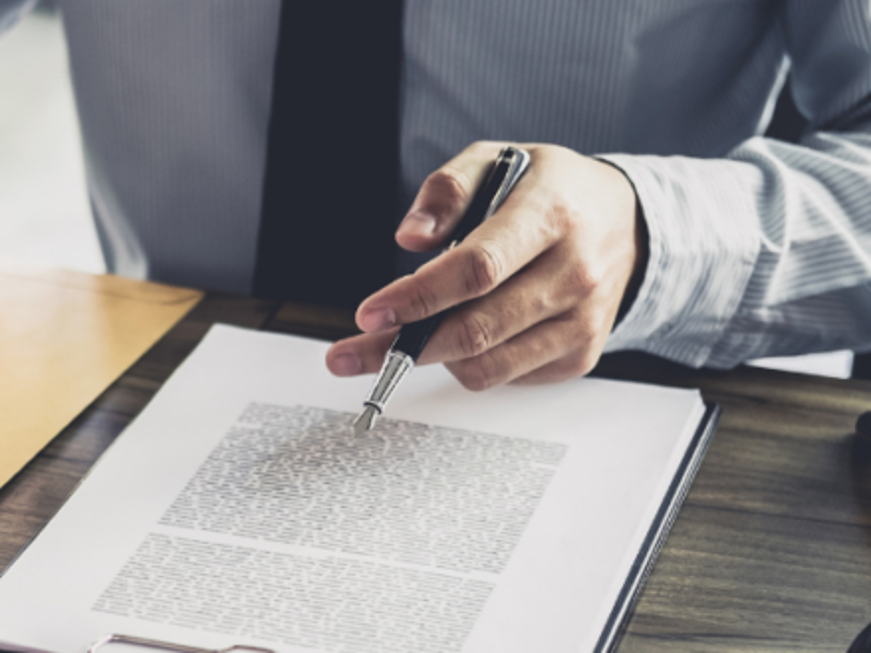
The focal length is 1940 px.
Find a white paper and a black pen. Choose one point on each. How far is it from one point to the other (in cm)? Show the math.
White paper: pixel (356, 532), depth ≈ 68.2 cm
Black pen: pixel (429, 324), depth ≈ 75.0 cm
Difference across the image ≈ 8.5 cm
Depth difference = 75.0 - 68.2 = 6.8 cm
Straight-line distance = √(difference across the image² + depth difference²) = √(8.5² + 6.8²) = 10.9 cm
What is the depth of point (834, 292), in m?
0.859
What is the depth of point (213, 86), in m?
1.020
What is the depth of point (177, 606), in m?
0.649
